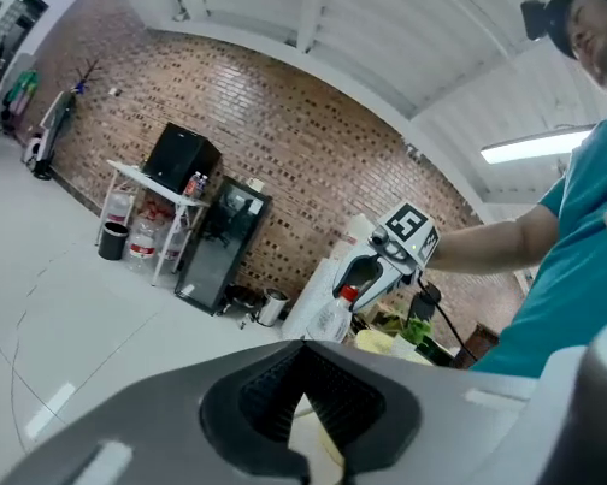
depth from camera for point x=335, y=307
about 27.7 centimeters
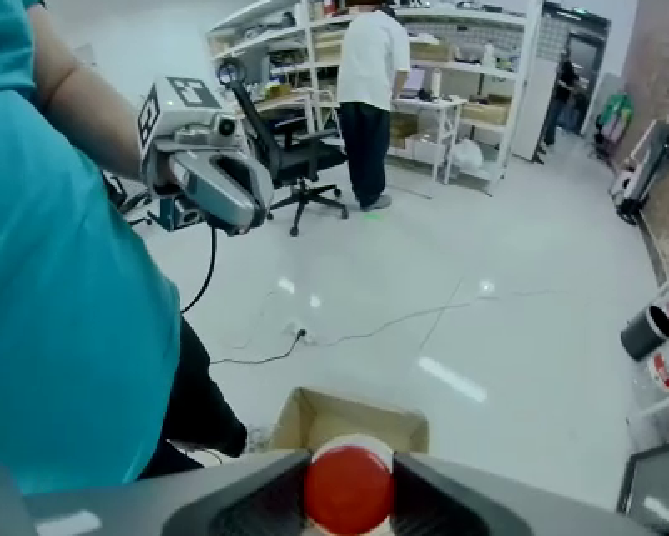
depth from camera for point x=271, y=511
about 5.8 centimeters
